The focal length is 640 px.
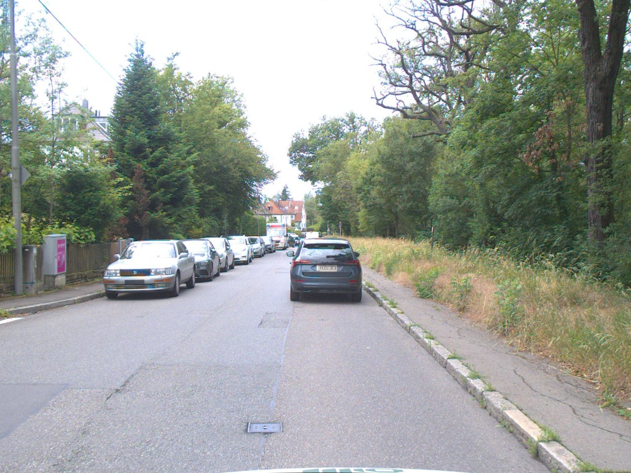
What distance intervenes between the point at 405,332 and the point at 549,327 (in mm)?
2845

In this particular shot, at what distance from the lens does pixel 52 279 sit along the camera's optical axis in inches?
651

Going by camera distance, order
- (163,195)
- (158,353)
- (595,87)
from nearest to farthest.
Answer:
(158,353) < (595,87) < (163,195)

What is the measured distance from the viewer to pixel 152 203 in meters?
30.0

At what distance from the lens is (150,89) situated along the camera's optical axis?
31.0 m

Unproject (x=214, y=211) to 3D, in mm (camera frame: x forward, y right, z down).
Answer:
(48607, -7688, -1786)

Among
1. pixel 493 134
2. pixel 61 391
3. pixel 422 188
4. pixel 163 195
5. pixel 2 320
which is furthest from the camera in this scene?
pixel 422 188

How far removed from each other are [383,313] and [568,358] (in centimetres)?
609

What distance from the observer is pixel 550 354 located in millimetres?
7766

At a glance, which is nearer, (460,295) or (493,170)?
(460,295)

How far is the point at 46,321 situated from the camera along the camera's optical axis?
38.3 feet

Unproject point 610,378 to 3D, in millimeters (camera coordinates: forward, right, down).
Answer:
(6013, 2795, 1281)

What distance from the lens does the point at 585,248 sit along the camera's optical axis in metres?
18.5

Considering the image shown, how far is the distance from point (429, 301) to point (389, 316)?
6.59ft

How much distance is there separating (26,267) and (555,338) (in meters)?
12.4

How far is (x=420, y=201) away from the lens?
42.1 metres

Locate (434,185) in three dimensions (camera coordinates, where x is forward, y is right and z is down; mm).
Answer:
(36630, 6866, -2799)

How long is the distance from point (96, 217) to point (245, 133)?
3533 cm

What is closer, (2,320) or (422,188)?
(2,320)

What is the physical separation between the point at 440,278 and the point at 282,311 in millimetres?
4000

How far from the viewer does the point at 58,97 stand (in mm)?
19912

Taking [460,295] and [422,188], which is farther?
[422,188]

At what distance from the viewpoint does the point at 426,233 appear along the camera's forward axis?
40428 mm
